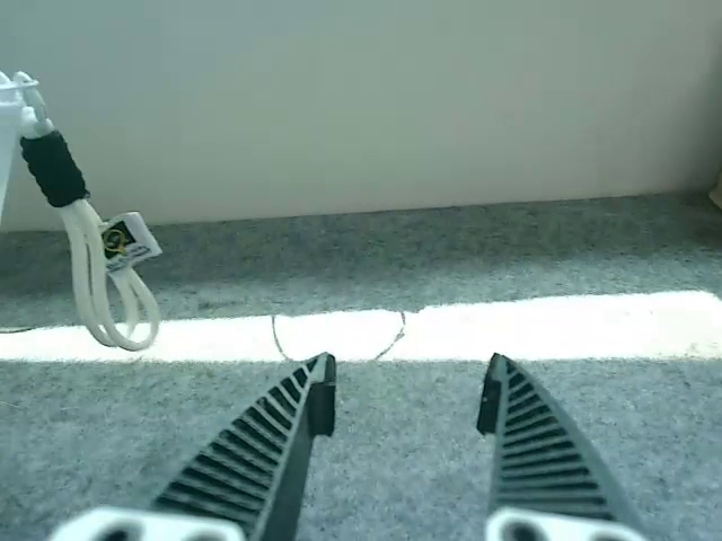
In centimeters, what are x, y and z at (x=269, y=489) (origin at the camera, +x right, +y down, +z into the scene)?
(-1.8, 3.7, 8.6)

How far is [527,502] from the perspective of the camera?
0.081 metres

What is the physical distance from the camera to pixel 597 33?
0.406m

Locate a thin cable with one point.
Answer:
[274,333]

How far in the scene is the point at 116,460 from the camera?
0.285 m

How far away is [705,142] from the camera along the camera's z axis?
18.18 inches

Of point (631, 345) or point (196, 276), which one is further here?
point (196, 276)

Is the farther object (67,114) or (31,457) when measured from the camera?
(67,114)

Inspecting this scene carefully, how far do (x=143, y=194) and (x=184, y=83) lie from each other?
0.121m

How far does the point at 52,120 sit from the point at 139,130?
7.4cm

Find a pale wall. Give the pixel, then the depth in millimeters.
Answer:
[396, 103], 438 millimeters

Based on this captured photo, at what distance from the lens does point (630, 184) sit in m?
0.486

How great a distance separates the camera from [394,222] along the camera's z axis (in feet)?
1.565

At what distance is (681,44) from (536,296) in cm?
24.4

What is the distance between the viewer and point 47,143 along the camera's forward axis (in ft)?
0.667

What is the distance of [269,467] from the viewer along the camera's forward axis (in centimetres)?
9.2

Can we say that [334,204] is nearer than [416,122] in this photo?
No

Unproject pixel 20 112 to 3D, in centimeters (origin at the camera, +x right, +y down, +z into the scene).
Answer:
(-13.4, -6.1, 19.3)

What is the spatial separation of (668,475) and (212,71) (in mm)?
421

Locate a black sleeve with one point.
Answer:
[53, 169]
